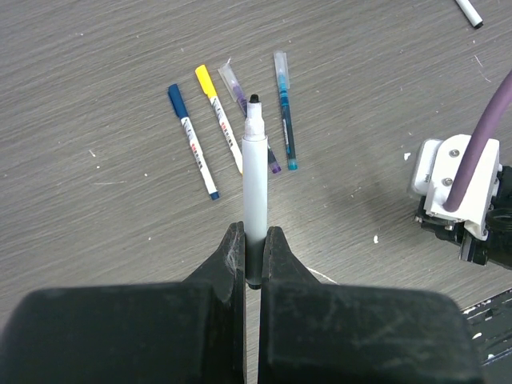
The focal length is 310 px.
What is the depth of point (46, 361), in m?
0.032
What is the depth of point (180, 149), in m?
0.363
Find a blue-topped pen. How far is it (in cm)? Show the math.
Location: (280, 56)
Opposite edges: (279, 51), (294, 170)
Apparent span = sqrt((294 - 279)^2 + (170 - 51)^2) = 120 px
Physical span ≈ 14.2 cm
Distance from the camera = focal length * physical span / apparent span = 310 * 14.2 / 120 = 36.7 cm
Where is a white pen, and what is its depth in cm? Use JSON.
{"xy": [254, 142], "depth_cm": 10.6}
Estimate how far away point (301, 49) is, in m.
0.377
